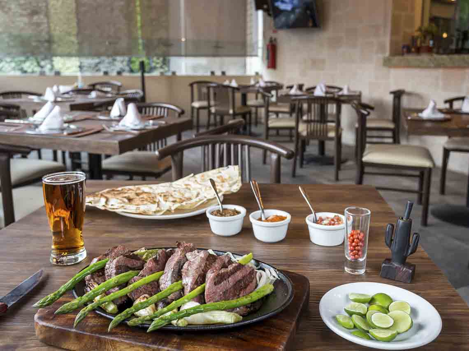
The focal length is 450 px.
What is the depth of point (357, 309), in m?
0.72
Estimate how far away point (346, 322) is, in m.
0.69
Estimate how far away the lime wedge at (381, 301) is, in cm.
74.2
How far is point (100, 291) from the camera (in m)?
0.67
